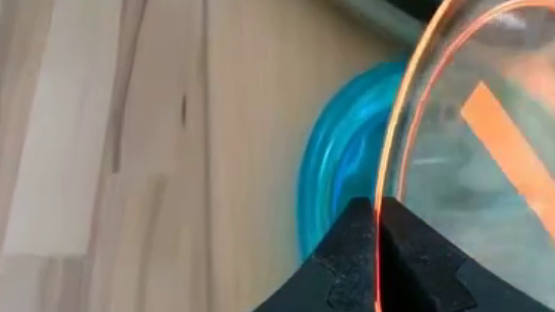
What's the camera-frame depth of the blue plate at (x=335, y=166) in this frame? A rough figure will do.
Around 17 cm.
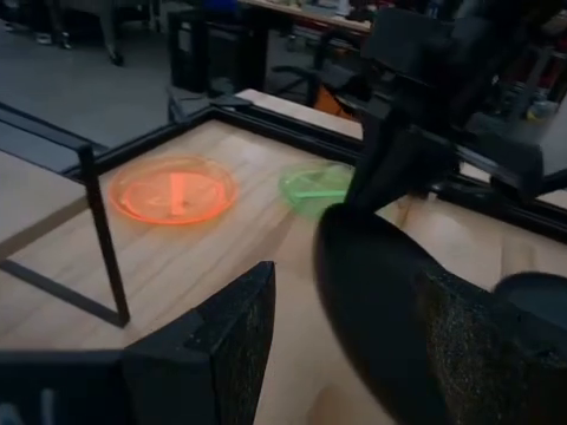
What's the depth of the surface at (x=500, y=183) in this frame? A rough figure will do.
Around 26 cm.
